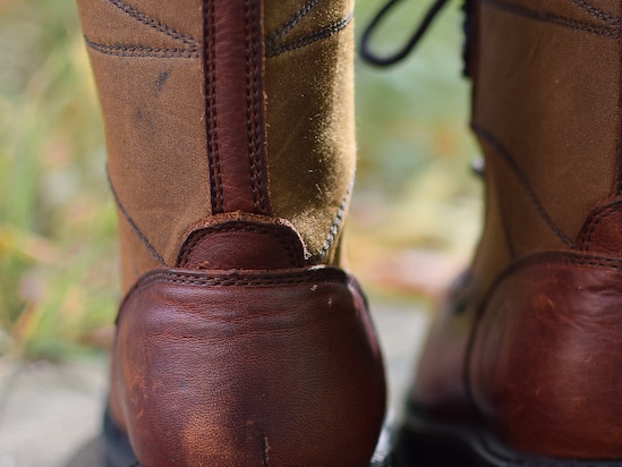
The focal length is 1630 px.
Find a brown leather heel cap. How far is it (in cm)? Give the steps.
Pixel: (248, 378)
Edge pixels: (117, 366), (384, 391)
Size in the image = √((384 − 117)² + (391 − 366)²) = 268 px
True size ≈ 7.6 cm
Distance from the camera = focal length × true size ÷ size in the image = 1630 × 7.6 ÷ 268 = 46.2 cm
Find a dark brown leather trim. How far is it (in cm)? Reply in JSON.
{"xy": [235, 65], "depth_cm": 43.6}
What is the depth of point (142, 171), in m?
0.470
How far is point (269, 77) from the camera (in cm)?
44.8
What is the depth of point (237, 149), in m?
0.445
